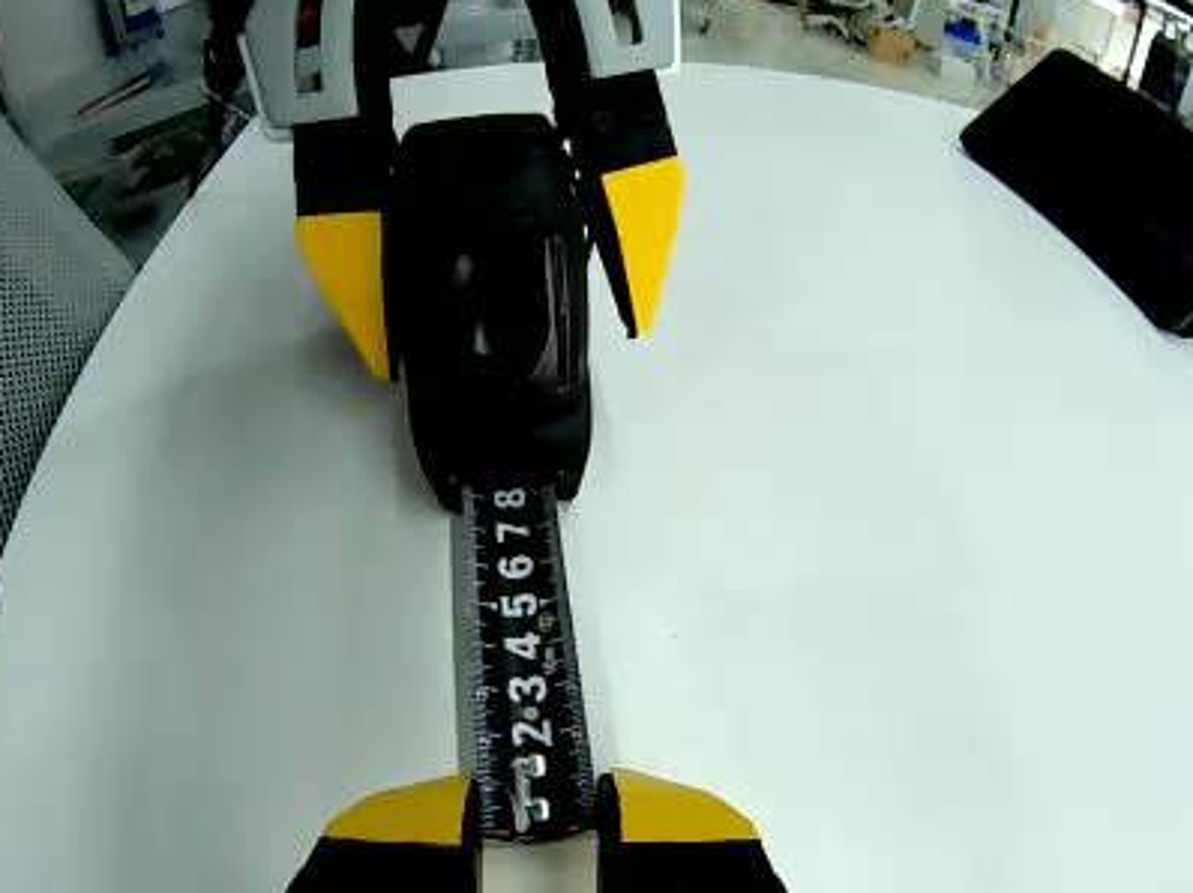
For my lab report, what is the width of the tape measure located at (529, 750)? About 2.4 cm
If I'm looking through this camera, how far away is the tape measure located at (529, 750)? About 11.7 cm
